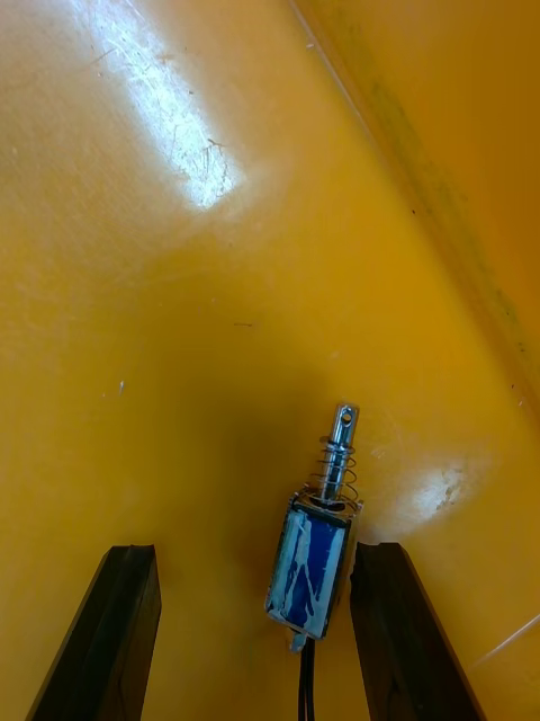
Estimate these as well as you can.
1. Now find how far the surface at (147, 211) is from the surface at (27, 519). Tell me briefly.
Going straight from the surface at (27, 519) to the surface at (147, 211) covers 7.8 centimeters.
2. Estimate how far from the lens the surface at (147, 211) is. Tell me briefly.
From the lens, the surface at (147, 211) is about 9.8 centimeters away.
3. Camera distance of the surface at (295, 196)? Tell me briefly.
From where the picture was taken, the surface at (295, 196) is about 10.2 centimeters away.
4. Range to the surface at (153, 45)? Tell me briefly.
Seen from the camera, the surface at (153, 45) lies at a depth of 9.3 centimeters.
5. Depth reading at the surface at (302, 587)? Tell me briefly.
The distance between the lens and the surface at (302, 587) is 10.1 centimeters.
6. Find the depth of the surface at (27, 519). Tell me briefly.
The camera sees the surface at (27, 519) at a depth of 10.5 centimeters.
7. So is the surface at (492, 353) further from the camera than 18 centimeters, would you say? (yes/no)
no
